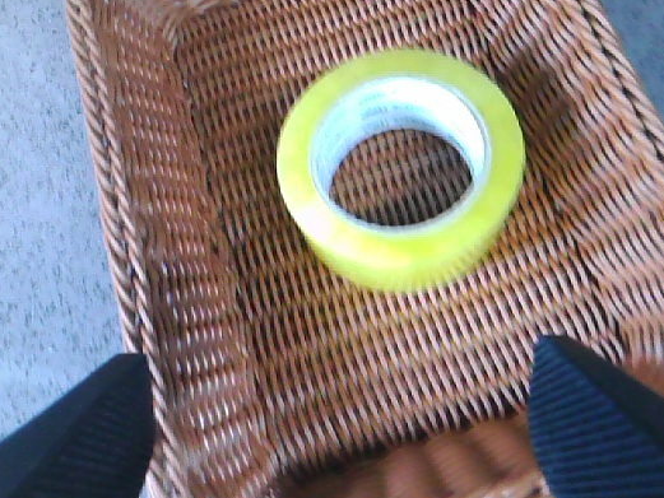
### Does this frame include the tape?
yep

